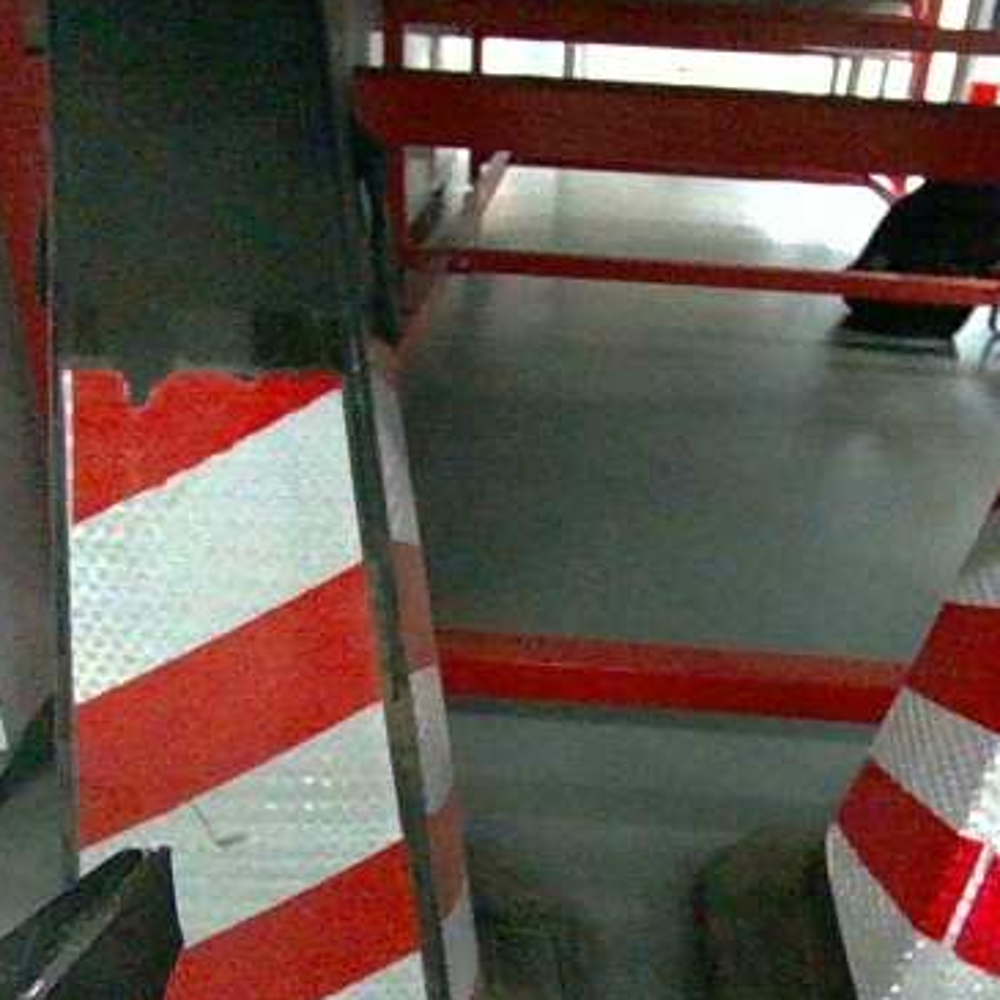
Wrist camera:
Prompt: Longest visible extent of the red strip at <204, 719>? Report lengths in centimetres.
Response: 13.5 cm.

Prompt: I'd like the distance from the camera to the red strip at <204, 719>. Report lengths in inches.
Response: 17.1 in.

